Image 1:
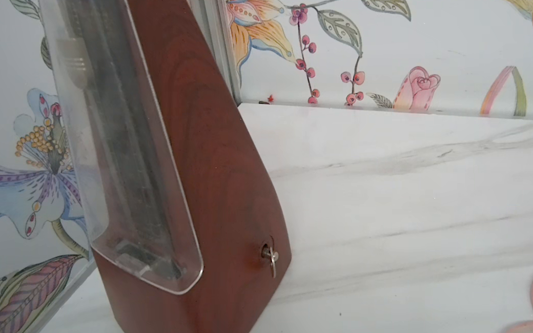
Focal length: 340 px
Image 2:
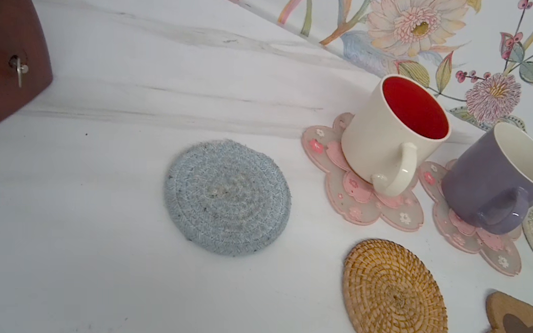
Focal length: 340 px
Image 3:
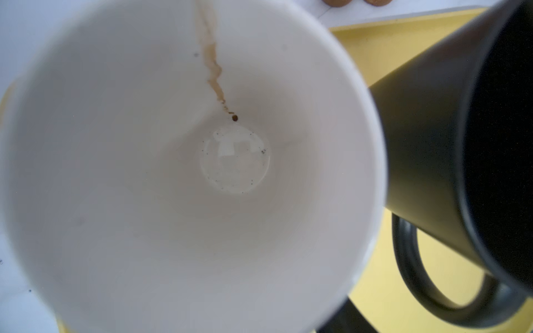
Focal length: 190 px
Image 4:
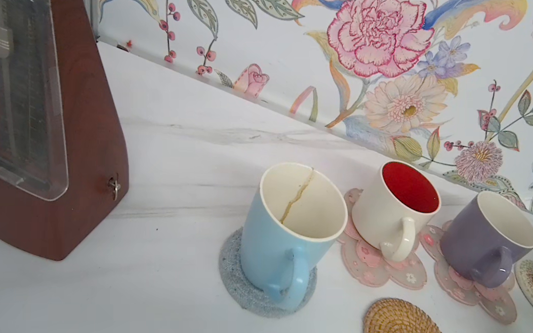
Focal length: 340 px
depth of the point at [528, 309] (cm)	45.3
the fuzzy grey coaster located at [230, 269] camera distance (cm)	34.9
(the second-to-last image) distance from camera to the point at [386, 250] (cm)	16.1
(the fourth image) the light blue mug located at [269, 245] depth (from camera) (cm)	28.9
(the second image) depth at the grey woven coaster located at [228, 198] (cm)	28.9
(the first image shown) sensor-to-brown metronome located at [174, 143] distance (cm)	15.6
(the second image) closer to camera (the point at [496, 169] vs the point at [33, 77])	point at [33, 77]
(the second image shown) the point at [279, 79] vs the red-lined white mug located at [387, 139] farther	point at [279, 79]
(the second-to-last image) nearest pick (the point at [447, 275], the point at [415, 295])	point at [415, 295]
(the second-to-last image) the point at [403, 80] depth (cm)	7.3
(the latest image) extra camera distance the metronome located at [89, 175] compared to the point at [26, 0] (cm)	9.0
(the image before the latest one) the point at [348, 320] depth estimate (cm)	5.8
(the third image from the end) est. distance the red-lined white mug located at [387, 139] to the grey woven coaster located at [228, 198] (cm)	15.8
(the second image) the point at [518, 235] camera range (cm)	41.1
